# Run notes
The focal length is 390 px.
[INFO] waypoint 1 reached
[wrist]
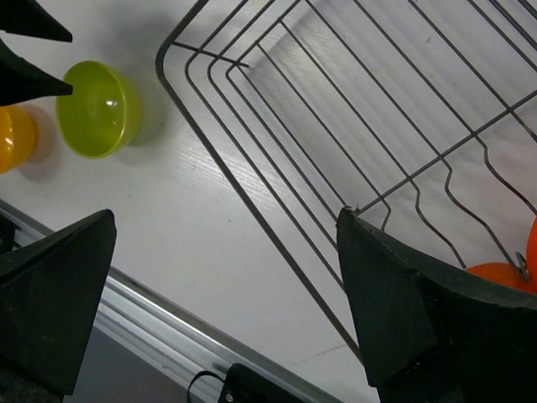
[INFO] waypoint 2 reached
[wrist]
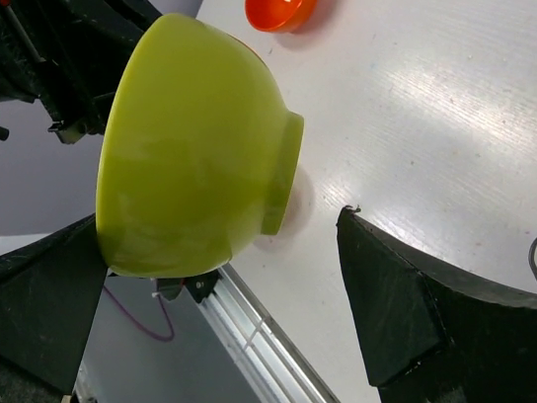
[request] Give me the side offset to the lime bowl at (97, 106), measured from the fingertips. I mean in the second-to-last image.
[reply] 17.3 cm to the left
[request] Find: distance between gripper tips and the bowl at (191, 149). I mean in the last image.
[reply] roughly 4.1 cm
